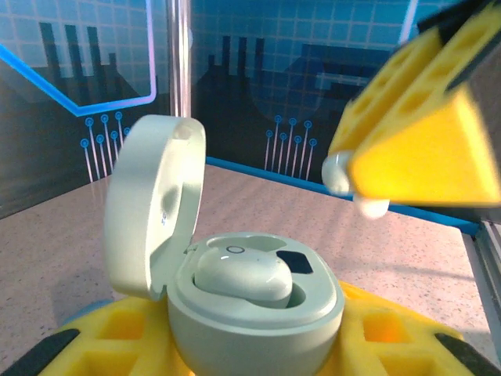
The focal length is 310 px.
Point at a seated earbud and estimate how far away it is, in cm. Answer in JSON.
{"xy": [251, 274], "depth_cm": 6.1}
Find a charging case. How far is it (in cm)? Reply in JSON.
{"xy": [228, 336], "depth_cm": 5.2}
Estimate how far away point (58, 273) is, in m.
0.393
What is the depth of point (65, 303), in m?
0.352
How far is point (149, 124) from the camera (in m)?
0.062
